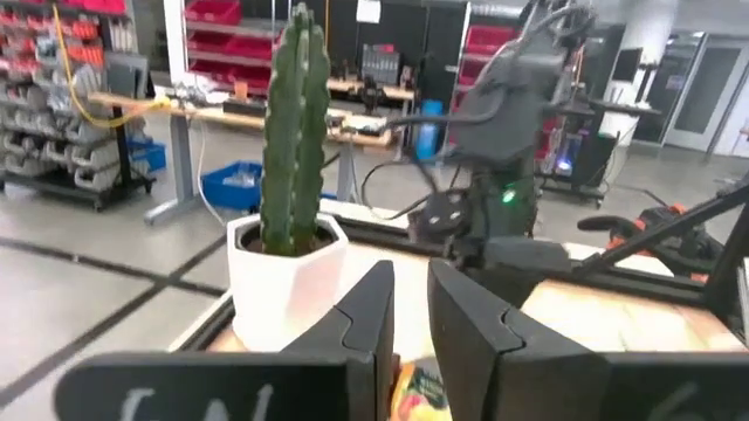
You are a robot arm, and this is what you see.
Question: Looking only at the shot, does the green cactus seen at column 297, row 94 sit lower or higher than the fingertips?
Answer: Higher

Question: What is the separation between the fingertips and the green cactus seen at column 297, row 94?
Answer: About 28.6 cm

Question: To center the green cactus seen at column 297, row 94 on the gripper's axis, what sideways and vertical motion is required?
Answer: Left 8.5 cm; up 4.0 cm

